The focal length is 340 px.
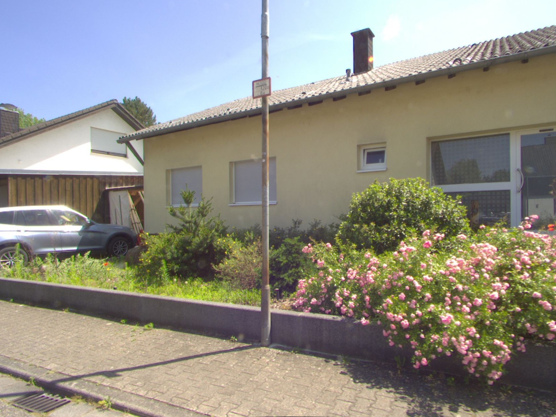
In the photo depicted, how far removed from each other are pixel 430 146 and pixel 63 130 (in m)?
15.9

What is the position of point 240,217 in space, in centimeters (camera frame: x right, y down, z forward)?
(-105, 26, 978)

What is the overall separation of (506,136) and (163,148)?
9811mm

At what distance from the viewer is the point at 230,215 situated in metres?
9.98

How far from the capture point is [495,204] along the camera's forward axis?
21.8ft

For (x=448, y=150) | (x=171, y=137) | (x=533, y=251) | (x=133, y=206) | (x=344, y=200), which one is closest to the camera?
(x=533, y=251)

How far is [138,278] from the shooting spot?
734 cm

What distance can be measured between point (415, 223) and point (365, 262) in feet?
2.81

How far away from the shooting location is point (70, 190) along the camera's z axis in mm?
13120

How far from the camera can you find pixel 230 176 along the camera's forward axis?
32.9 feet

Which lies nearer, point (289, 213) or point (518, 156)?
point (518, 156)

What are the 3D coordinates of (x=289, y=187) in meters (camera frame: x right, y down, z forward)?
(0.32, -0.52, 8.85)

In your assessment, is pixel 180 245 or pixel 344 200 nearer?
pixel 180 245

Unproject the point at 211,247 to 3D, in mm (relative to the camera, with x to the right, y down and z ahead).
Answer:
(-1443, 819, 7523)

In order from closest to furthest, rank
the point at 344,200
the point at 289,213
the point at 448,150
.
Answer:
1. the point at 448,150
2. the point at 344,200
3. the point at 289,213

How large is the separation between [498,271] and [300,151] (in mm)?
6035

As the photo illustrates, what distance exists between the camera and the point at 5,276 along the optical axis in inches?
258

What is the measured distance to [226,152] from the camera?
33.1ft

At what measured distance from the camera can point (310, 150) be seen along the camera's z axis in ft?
28.0

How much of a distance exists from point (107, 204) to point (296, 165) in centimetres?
926

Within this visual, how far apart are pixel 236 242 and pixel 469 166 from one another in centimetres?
504

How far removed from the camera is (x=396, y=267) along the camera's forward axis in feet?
12.2

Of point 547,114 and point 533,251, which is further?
point 547,114
